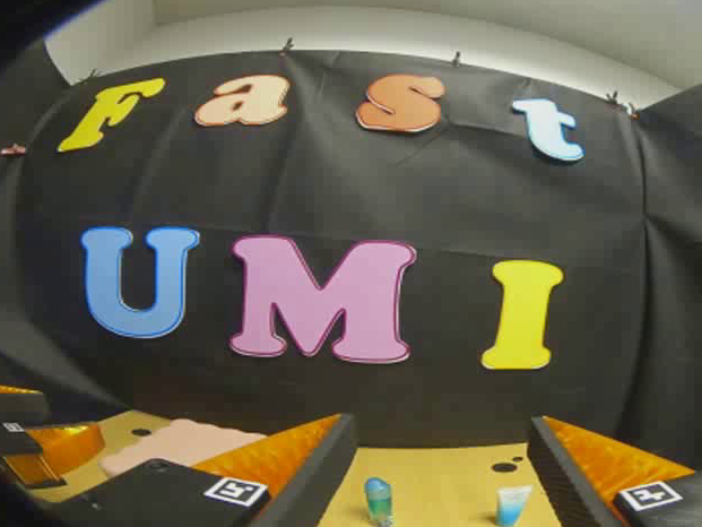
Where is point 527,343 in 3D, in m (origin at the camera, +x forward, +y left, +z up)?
(0.695, -0.385, -0.201)

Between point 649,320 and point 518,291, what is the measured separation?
0.412 meters

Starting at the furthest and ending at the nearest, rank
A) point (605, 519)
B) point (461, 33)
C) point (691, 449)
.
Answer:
point (461, 33), point (691, 449), point (605, 519)

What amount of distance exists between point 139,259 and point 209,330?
0.255 meters

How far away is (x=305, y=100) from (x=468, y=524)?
41.66 inches

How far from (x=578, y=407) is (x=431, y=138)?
84.0 cm

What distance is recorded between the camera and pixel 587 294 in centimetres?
69.8

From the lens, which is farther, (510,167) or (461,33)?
(461,33)

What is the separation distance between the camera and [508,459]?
0.650 meters

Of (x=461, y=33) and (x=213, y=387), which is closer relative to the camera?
(x=213, y=387)

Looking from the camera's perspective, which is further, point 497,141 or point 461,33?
point 461,33

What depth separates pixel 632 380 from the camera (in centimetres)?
68.2

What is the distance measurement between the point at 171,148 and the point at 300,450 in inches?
33.25

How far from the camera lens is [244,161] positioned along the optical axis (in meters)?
0.769

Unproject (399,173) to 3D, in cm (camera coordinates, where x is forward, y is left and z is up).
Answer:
(73.7, -9.7, 22.0)

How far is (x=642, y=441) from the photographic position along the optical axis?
1.929 feet

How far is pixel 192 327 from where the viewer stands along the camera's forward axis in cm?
72.7

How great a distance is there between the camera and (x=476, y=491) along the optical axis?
1.744ft

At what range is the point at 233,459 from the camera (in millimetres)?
97

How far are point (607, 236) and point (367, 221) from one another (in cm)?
59.3

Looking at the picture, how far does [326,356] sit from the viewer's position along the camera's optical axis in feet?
2.344

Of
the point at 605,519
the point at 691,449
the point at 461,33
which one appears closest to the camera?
the point at 605,519

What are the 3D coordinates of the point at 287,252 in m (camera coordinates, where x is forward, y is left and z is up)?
(0.724, 0.131, 0.026)
